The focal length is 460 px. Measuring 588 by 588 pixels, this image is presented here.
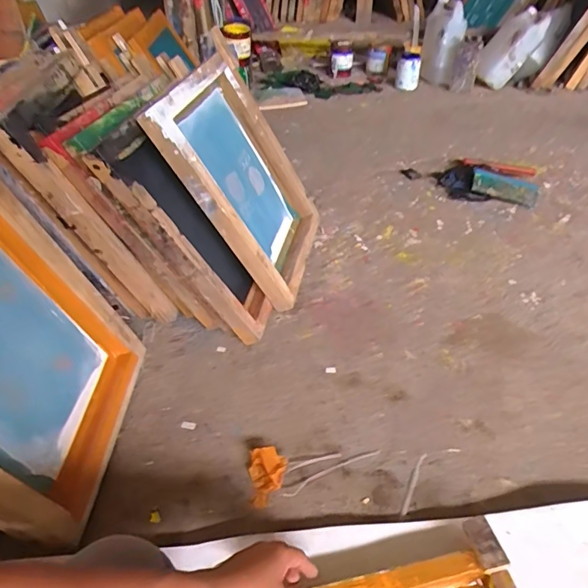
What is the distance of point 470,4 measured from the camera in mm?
2099

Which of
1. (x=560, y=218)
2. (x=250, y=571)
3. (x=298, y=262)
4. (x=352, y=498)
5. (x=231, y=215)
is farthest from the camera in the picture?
(x=560, y=218)

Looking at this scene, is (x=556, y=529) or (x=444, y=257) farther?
(x=444, y=257)

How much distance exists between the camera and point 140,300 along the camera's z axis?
93.7 cm

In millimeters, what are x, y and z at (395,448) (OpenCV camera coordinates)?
(169, 258, 768)

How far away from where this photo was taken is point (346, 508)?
0.700m

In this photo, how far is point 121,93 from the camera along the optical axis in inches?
35.22

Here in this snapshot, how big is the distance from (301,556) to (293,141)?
1.317m

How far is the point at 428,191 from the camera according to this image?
1.359m

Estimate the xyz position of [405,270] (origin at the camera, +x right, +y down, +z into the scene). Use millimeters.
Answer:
(268, -56, 1101)

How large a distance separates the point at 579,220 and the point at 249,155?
887 mm

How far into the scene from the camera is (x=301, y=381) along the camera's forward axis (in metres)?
0.862

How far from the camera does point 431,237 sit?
3.902 feet

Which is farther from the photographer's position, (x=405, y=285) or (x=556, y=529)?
(x=405, y=285)

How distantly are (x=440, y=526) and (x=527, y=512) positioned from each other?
0.437ft

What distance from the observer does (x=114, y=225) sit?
828mm

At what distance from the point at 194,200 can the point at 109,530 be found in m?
0.567

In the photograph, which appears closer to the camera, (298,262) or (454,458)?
(454,458)

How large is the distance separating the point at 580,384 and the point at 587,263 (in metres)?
0.388

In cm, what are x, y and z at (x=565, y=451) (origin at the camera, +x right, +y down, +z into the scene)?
(44.3, 25.6, 75.0)

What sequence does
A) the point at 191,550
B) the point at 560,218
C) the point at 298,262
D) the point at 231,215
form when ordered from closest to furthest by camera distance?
the point at 191,550, the point at 231,215, the point at 298,262, the point at 560,218

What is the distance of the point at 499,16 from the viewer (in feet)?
6.827

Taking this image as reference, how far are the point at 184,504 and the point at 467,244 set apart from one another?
0.888 m
